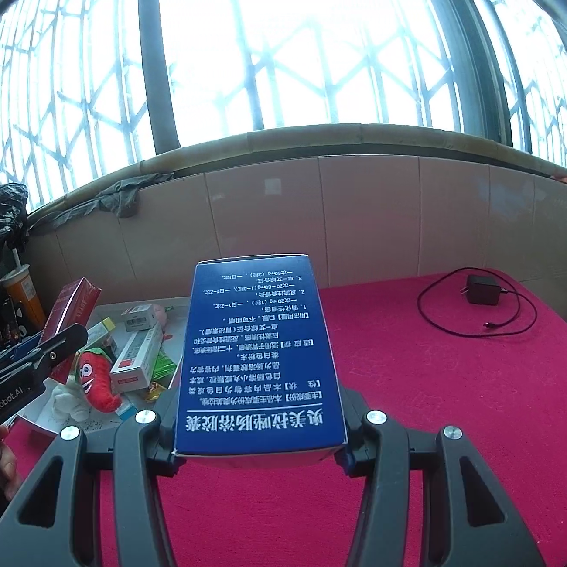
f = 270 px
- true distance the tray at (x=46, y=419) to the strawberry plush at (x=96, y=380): 17.0 centimetres
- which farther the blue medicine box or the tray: The tray
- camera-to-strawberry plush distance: 25.8 centimetres
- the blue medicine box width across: 4.9 centimetres
